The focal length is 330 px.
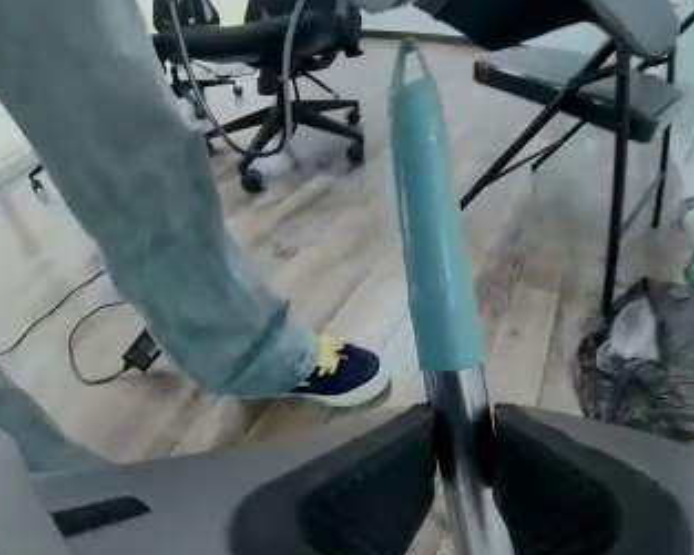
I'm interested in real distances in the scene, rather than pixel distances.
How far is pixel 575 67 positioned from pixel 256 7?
3.995 ft

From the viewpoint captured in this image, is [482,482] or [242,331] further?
[242,331]

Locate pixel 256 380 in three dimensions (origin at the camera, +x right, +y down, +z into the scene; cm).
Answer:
(-12.8, 14.0, 47.8)

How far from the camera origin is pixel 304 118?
1.156 m

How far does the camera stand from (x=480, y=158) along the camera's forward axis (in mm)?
1063

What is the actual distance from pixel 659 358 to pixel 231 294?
0.631 meters

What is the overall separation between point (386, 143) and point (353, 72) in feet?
3.808

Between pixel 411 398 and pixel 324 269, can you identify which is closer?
pixel 411 398

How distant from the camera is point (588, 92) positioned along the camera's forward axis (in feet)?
1.280

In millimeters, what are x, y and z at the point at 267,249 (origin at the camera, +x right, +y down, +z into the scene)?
(-201, -67, 878)

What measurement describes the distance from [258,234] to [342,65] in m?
1.882

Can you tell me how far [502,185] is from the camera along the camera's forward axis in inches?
36.13

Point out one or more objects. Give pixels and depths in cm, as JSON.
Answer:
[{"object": "broom", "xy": [426, 212], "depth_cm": 10.4}]

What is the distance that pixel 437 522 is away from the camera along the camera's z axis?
392mm

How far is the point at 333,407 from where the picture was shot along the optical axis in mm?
541

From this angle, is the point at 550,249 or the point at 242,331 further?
the point at 550,249

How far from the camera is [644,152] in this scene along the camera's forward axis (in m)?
0.958

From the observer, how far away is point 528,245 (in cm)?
72.6
